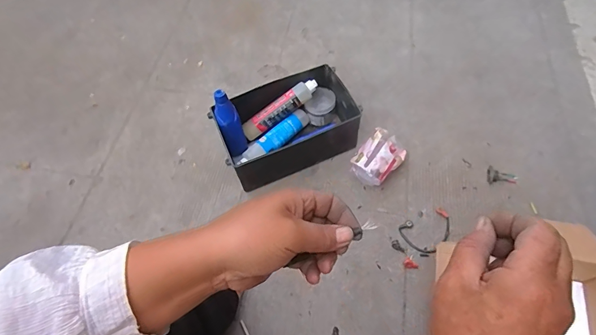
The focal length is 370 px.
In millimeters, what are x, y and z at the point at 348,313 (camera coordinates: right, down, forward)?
(104, 298, 768)

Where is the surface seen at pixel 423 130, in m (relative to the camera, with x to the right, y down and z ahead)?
(0.339, -0.101, 1.006)

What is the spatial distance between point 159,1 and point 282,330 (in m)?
1.245

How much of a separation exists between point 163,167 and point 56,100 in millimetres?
500

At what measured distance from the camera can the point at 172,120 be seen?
1.075 meters

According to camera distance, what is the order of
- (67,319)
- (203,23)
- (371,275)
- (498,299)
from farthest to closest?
(203,23)
(371,275)
(67,319)
(498,299)

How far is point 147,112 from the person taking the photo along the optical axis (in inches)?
42.91

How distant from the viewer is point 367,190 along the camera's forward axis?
0.910 m

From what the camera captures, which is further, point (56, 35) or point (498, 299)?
point (56, 35)

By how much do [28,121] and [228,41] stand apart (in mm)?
650

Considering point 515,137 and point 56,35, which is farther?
point 56,35

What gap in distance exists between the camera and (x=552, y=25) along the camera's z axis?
118.9cm

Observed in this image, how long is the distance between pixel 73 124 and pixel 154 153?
285 mm

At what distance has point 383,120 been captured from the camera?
3.342ft

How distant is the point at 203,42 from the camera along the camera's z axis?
4.039 feet

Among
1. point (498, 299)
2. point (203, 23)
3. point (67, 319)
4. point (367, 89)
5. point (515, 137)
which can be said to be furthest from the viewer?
point (203, 23)

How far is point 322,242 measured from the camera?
11.52 inches

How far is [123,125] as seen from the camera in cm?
106.5

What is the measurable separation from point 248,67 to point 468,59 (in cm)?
67.3

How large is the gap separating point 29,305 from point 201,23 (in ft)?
3.841

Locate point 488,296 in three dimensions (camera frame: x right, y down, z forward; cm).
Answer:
(11.5, 7.8, 22.7)

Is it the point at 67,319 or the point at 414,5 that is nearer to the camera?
the point at 67,319

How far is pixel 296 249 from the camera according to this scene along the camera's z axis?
281 mm
